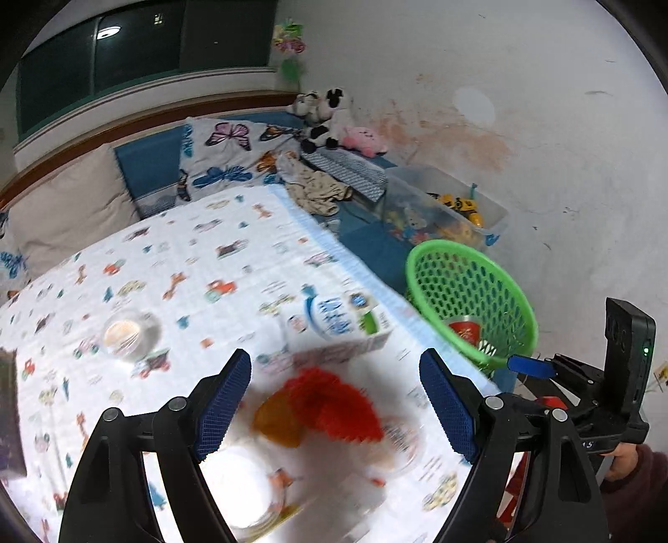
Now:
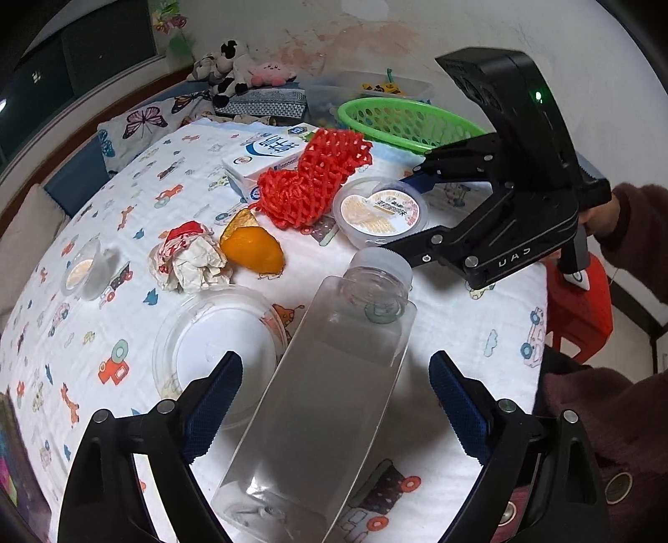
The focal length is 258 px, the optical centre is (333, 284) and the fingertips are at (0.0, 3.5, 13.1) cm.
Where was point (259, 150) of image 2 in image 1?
[316, 317]
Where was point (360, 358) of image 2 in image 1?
[325, 539]
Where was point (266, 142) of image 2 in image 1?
[326, 304]
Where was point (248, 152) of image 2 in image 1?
[305, 311]
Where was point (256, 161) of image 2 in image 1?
[308, 335]
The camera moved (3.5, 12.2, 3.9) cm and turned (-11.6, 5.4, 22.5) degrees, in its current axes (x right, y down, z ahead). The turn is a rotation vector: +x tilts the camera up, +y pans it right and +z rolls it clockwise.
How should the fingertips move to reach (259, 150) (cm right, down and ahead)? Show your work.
Same point in image 1: (316, 317)
Lens distortion: too large to triangulate
Estimated depth ≈ 22.2 cm
Right of the camera ≈ -7.2 cm
Down from the camera ≈ -13.1 cm
Offset = (right, down, depth) - fingertips = (-7.2, -13.1, 22.2) - (0.0, 3.5, 13.1) = (-7.2, -16.6, 9.1) cm
Between the fingers? no
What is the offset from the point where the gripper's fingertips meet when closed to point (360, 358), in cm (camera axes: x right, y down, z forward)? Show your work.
Same point in image 1: (325, 539)
Lens distortion: too large to triangulate
Estimated depth ≈ 12.1 cm
Right of the camera = (x - centre x) × depth / focal length = (360 - 333) × 12.1 / 258 = 1.3 cm
Down from the camera = (y - centre y) × depth / focal length = (358 - 284) × 12.1 / 258 = 3.5 cm
Offset = (right, down, depth) - fingertips = (1.3, 3.5, 12.1) - (0.0, 3.5, 13.1) = (1.3, 0.0, -1.0) cm
Between the fingers? yes
